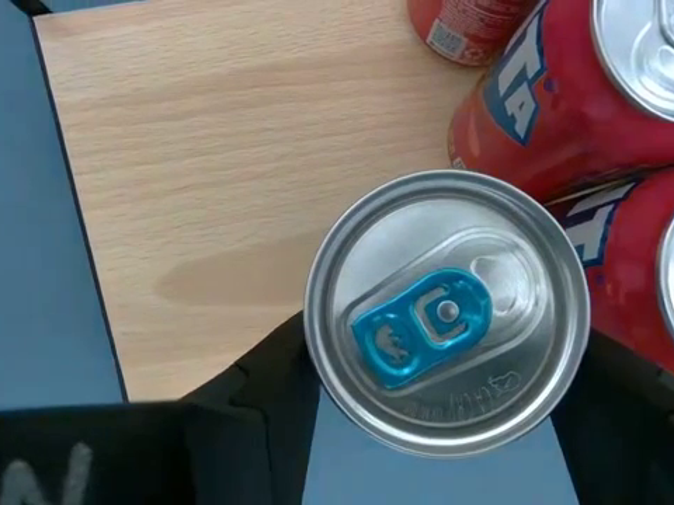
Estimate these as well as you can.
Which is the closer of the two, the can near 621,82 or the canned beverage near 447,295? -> the canned beverage
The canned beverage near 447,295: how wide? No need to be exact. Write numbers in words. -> five centimetres
